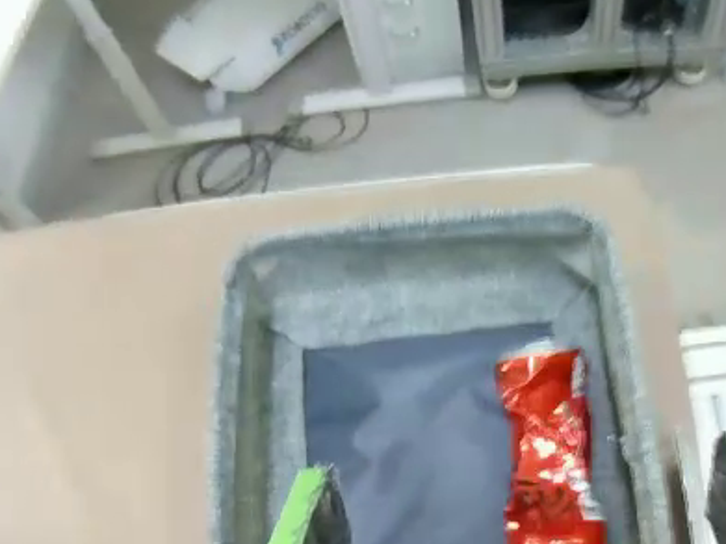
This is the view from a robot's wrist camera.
Q1. Please report how much more distance separates the camera from pixel <502, 164> than from the crushed red can at <552, 457>. Measure in centimetres. Round it.
A1. 112

Q2. Please report how much more distance separates the camera from pixel <121, 125> than from pixel <318, 309>. Measure in centimetres. Round it.
A2. 135

Q3. Please report how much more distance separates the camera from pixel <699, 288> than from pixel <277, 240>. Measure in centimetres. Round it.
A3. 85

Q4. Please report how much more distance separates the camera from pixel <487, 116> than from pixel <136, 249>. Measure in centimetres. Round it.
A4. 102

